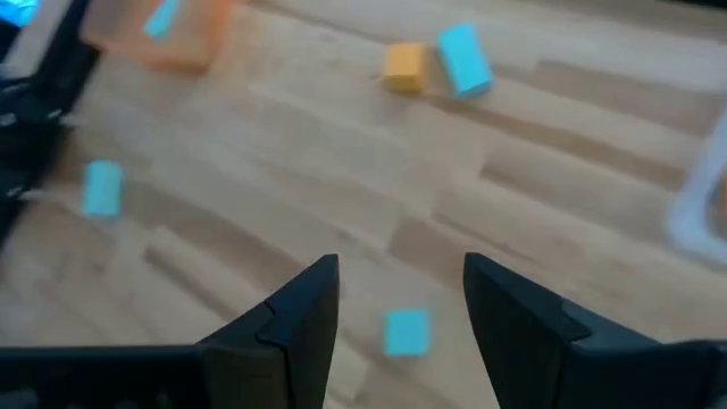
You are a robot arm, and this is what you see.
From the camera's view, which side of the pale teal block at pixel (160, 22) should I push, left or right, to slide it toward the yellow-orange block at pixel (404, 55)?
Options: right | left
left
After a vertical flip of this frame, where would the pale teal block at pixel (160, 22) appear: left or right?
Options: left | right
left
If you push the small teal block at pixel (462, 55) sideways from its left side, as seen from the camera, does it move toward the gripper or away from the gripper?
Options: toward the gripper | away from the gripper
away from the gripper
